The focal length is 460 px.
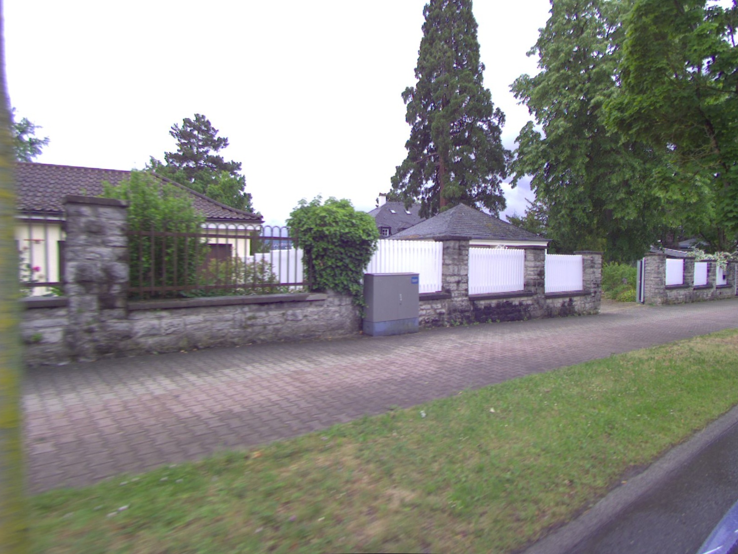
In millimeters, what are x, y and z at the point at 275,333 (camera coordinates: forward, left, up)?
(7384, 1481, -863)

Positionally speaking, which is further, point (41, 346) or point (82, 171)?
point (82, 171)

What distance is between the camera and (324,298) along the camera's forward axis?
7920 mm

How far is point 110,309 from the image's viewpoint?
5.98m

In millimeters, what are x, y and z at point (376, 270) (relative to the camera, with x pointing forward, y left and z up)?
(8984, -146, 118)

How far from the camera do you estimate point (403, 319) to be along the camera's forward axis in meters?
8.58

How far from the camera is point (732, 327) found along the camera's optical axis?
10827mm

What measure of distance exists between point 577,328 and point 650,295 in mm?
10030

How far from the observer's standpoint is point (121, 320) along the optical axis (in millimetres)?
6066

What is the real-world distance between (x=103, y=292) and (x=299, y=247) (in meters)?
3.04

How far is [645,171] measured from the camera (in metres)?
26.0

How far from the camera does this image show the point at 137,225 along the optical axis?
6778 millimetres

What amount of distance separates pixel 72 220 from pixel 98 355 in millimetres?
1622

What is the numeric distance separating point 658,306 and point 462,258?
36.1ft

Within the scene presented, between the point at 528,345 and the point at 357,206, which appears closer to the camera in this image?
the point at 528,345

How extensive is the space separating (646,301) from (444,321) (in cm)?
1254

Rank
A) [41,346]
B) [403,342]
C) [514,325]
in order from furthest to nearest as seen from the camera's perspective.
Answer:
[514,325] > [403,342] > [41,346]

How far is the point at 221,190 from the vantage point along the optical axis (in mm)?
42213

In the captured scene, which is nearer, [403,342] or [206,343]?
[206,343]

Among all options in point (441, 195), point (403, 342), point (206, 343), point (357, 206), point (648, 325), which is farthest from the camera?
point (441, 195)

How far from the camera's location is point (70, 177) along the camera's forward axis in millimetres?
15906

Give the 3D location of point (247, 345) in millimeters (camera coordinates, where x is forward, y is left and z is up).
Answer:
(6935, 1801, -977)

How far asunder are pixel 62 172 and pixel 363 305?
44.1ft
